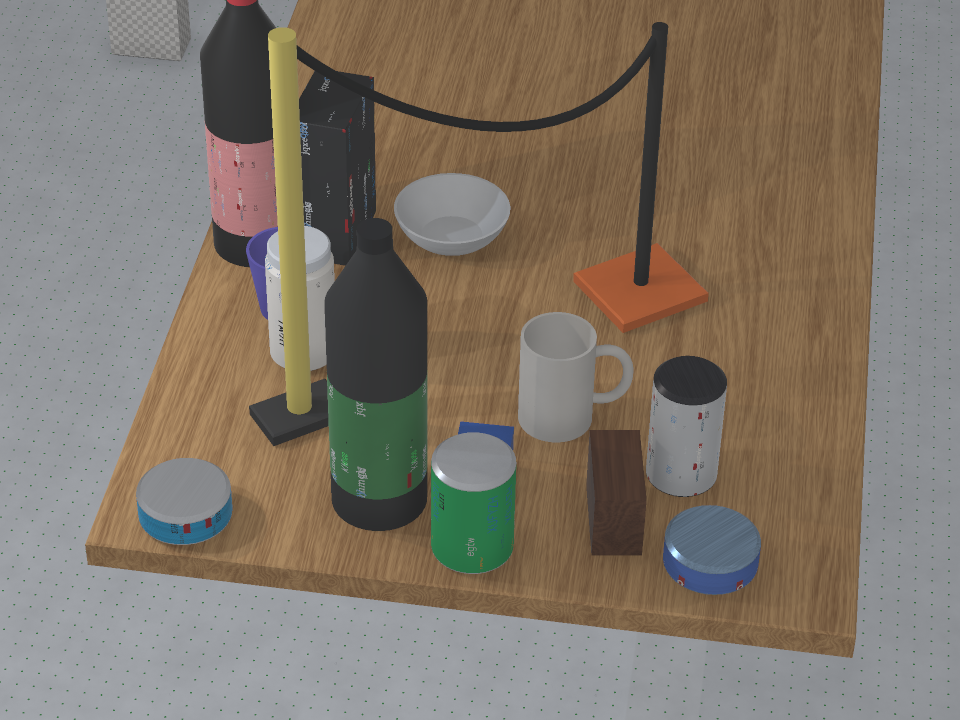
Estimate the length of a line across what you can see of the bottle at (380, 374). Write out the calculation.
Physical span ≈ 8.6 cm
Endpoints: (327, 374), (426, 374)
Apparent span = 426 - 327 = 99 px
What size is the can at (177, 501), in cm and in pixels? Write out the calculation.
Physical span ≈ 8.4 cm
Endpoints: (137, 501), (231, 501)
Apparent span = 231 - 137 = 94 px
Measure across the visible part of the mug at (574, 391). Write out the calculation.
Physical span ≈ 11.6 cm
Endpoints: (573, 439), (577, 316)
Apparent span = √((577 - 573)² + (439 - 316)²) = 123 px
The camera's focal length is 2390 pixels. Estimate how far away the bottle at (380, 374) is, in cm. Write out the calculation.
Distance = focal length · physical span / apparent span = 2390 · 8.6 / 99 = 207.6 cm
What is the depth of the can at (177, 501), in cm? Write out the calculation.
Distance = focal length · physical span / apparent span = 2390 · 8.4 / 94 = 213.6 cm
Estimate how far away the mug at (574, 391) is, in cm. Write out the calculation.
Distance = focal length · physical span / apparent span = 2390 · 11.6 / 123 = 225.4 cm
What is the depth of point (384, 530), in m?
2.16
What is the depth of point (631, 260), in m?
2.44
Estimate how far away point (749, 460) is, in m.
2.24
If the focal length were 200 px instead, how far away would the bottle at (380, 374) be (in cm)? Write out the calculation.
Distance = focal length · physical span / apparent span = 200 · 8.6 / 99 = 17.4 cm
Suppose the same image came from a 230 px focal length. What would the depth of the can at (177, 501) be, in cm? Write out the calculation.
Distance = focal length · physical span / apparent span = 230 · 8.4 / 94 = 20.6 cm
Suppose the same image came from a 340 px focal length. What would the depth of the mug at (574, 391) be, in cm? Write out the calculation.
Distance = focal length · physical span / apparent span = 340 · 11.6 / 123 = 32.1 cm
